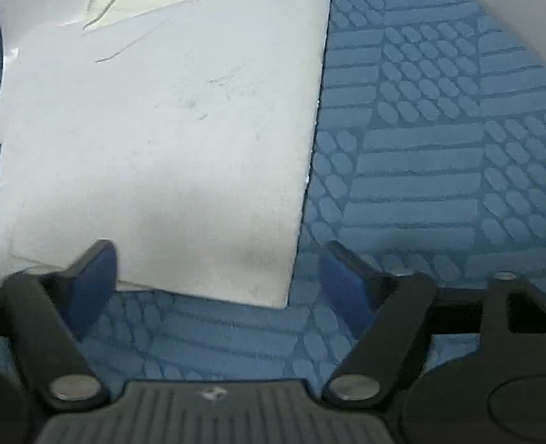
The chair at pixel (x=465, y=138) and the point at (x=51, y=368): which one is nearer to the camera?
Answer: The point at (x=51, y=368).
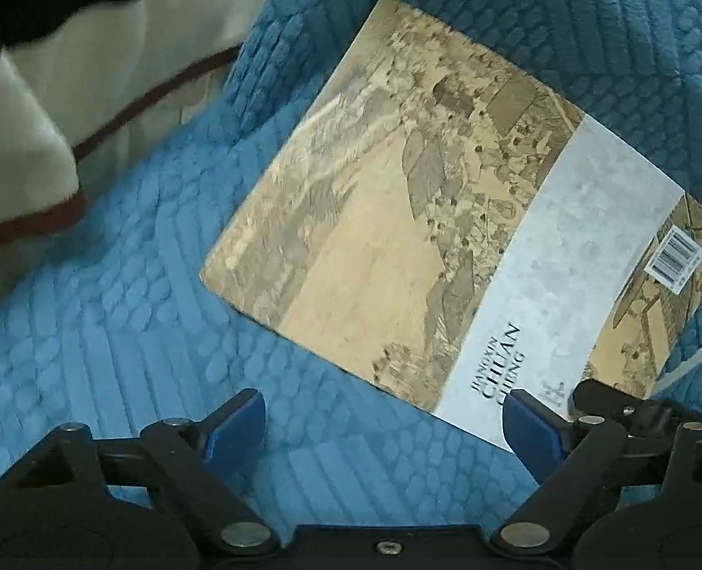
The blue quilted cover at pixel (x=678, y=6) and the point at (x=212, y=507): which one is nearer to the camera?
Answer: The point at (x=212, y=507).
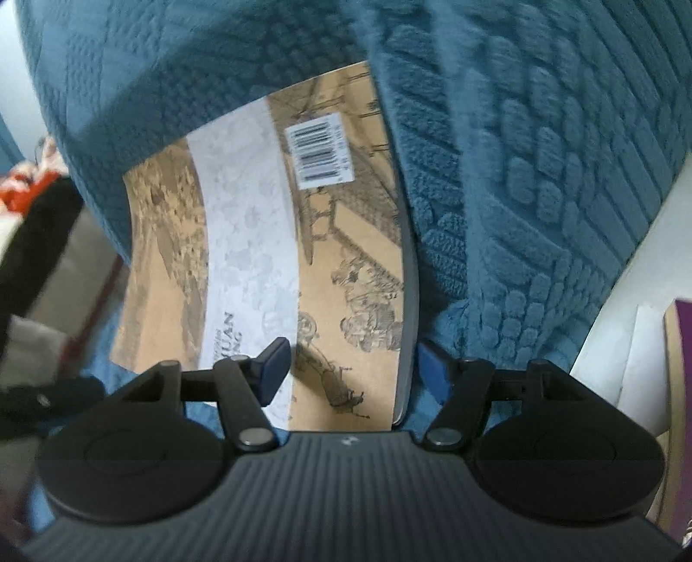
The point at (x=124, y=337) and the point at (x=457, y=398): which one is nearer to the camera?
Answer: The point at (x=457, y=398).
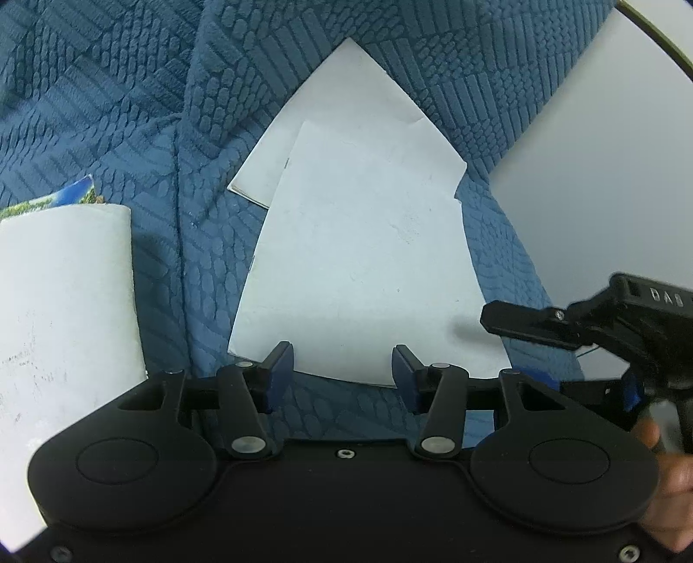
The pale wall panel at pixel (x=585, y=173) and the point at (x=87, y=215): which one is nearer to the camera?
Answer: The point at (x=87, y=215).
